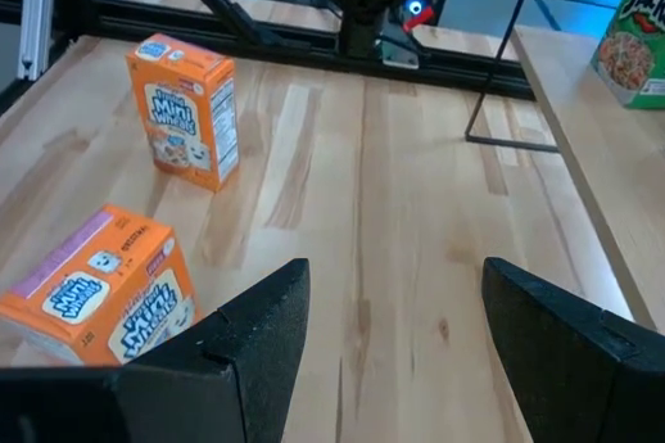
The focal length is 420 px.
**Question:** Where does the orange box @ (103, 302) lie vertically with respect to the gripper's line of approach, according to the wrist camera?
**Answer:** Jog 5.2 cm down.

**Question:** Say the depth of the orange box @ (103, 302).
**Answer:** Estimated at 19.3 cm.

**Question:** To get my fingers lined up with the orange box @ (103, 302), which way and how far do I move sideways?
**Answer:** For the orange box @ (103, 302): 13.4 cm to the left.

